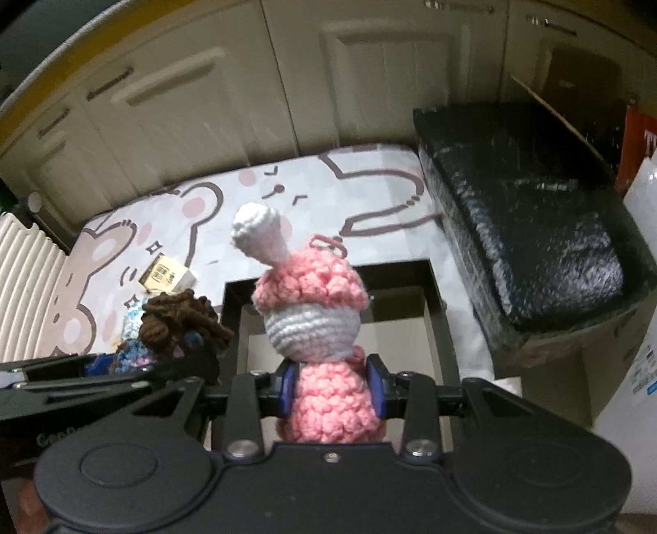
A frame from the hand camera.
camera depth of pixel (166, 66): 12.6 inches.
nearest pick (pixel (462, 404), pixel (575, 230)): Pixel (462, 404).
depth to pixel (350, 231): 15.5 inches.
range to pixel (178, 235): 17.2 inches.
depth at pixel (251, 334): 12.9 inches.
